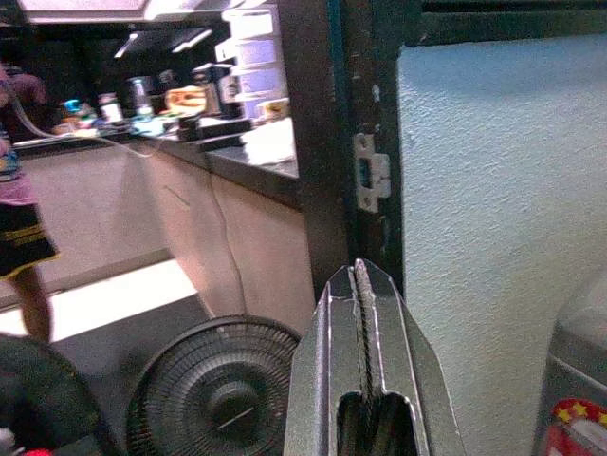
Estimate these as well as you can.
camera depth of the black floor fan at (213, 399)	25.6 in
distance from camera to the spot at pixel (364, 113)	13.1 in
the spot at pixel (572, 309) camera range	12.6 in
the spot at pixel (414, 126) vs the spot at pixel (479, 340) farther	the spot at pixel (479, 340)
